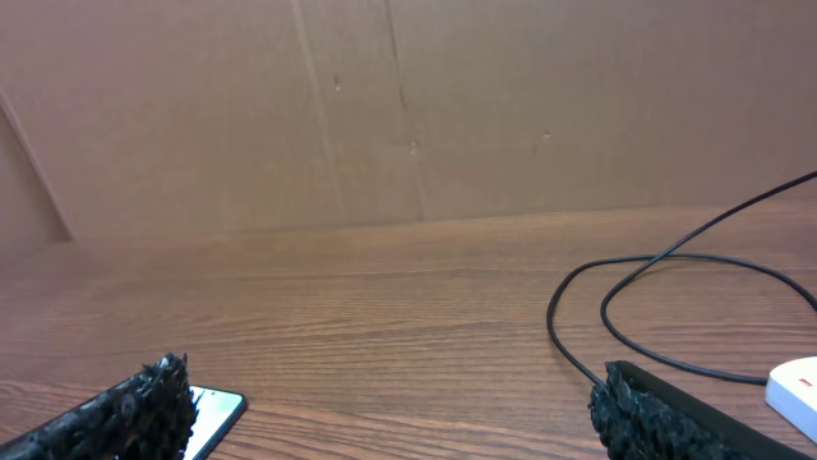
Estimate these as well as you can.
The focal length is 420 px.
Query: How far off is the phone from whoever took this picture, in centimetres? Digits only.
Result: 35.9
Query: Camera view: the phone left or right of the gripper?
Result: left
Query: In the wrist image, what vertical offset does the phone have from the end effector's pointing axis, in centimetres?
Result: down by 21.8
